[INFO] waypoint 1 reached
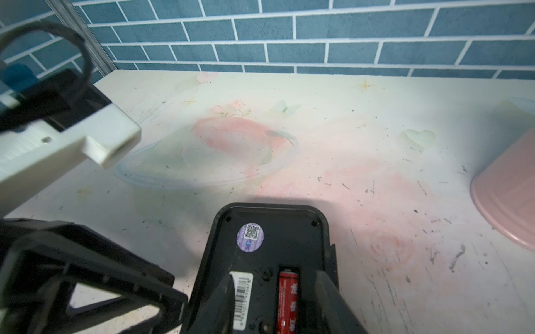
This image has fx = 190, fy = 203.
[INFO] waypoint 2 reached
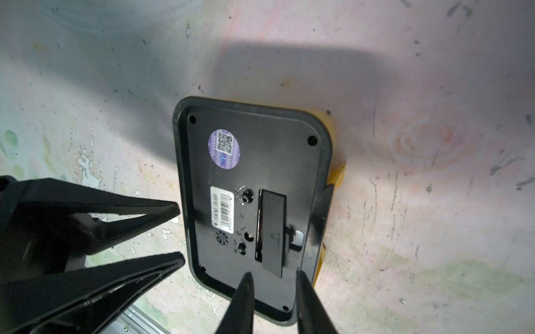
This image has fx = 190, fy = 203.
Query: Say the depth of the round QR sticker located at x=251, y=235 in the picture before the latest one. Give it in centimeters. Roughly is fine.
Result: From where the picture was taken, the round QR sticker located at x=251, y=235 in the picture before the latest one is about 16 cm away.
